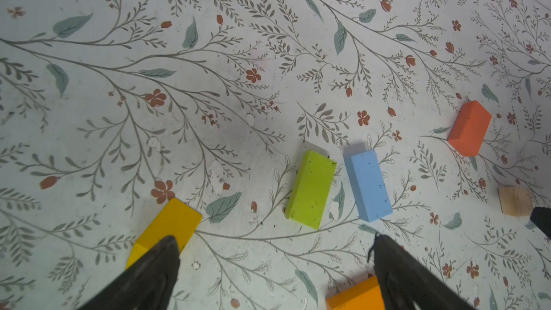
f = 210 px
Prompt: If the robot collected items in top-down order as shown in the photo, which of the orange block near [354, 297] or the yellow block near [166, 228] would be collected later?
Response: the orange block

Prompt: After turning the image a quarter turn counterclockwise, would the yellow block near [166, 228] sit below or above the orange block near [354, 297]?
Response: below

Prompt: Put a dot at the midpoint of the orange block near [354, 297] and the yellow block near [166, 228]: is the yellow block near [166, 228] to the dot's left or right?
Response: left

